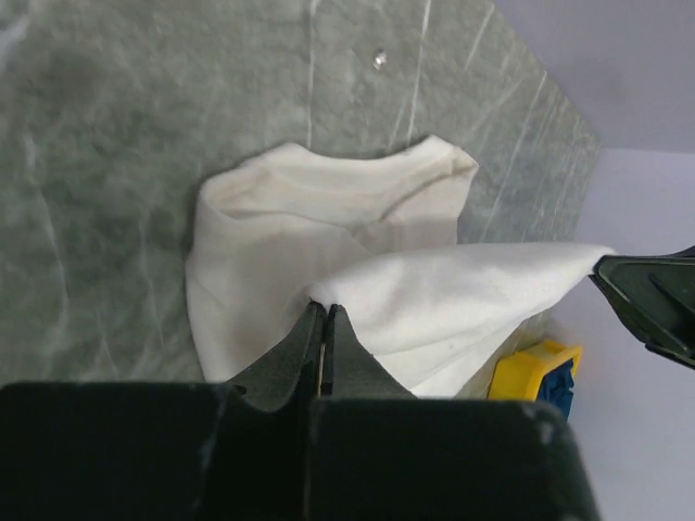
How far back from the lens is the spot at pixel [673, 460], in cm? I'd estimate 66.1 cm.
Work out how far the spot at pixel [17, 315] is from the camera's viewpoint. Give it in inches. Somewhere near 6.2 in.
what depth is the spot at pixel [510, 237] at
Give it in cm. 50.7 cm.
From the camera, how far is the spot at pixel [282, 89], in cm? About 21.7 cm.
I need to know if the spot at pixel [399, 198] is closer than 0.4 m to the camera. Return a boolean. True
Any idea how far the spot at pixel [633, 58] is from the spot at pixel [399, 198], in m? About 0.290 m, straight-line.
